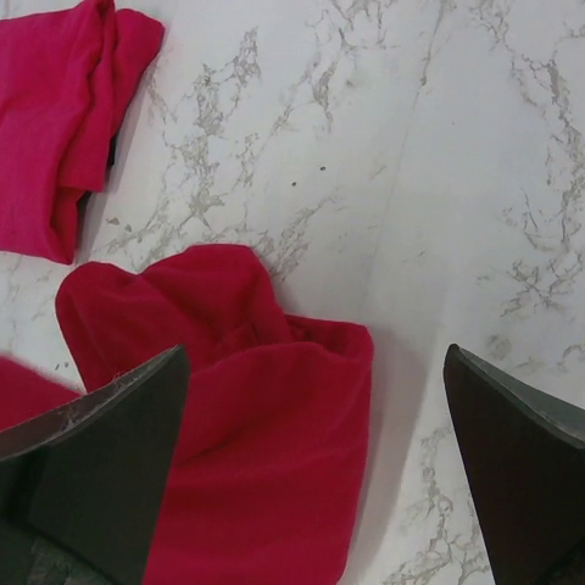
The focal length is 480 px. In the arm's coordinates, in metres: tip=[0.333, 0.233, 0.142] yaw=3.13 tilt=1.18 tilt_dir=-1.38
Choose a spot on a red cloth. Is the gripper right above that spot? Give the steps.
Red cloth: pixel (48, 79)
Where the gripper would land: (419, 388)
Offset right in the image ≈ -0.302 m
Offset up in the image ≈ 0.276 m
Image right, in the arm's axes = (cos(yaw), sin(yaw)) = (cos(3.13), sin(3.13)) = (-1.000, 0.012)
Image up, in the arm's axes = (-sin(yaw), cos(yaw)) = (-0.012, -1.000)
Move = offset right × image right + offset up × image up = -0.302 × (-1.000, 0.012) + 0.276 × (-0.012, -1.000) = (0.299, -0.280) m
New position = tip + move = (0.333, 0.233) + (0.299, -0.280) = (0.632, -0.047) m
Length of the move = √(0.299² + (-0.280)²) = 0.410 m
Lined up (within 0.02 m)? 0.410 ≥ 0.02, so no
